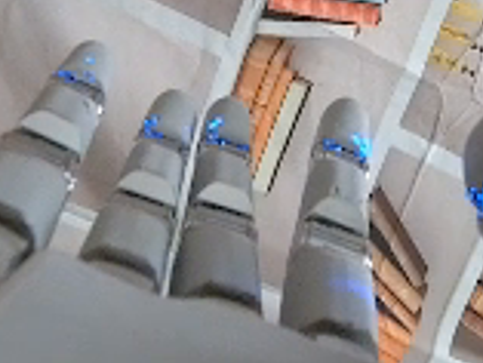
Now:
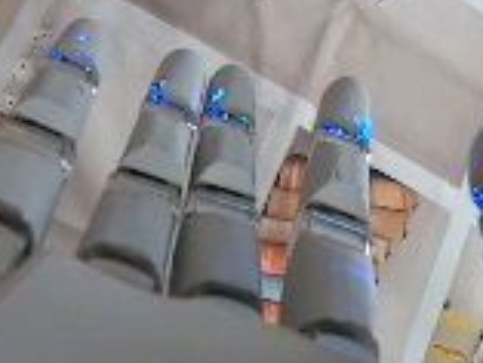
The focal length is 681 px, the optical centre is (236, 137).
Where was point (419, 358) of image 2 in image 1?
[430, 41]
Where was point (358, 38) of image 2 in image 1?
out of view
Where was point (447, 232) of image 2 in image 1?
out of view
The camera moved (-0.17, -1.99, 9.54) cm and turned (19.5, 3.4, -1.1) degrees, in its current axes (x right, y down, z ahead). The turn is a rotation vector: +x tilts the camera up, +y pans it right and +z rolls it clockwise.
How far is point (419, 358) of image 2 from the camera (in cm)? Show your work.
Match in image 1: (430, 41)
Lens distortion: small, but non-square pixels can throw off triangulation
Depth by eye ≈ 47.2 cm
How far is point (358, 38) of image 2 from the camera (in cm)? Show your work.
Match in image 1: out of view, so can't triangulate
Depth by eye ≈ 49.5 cm
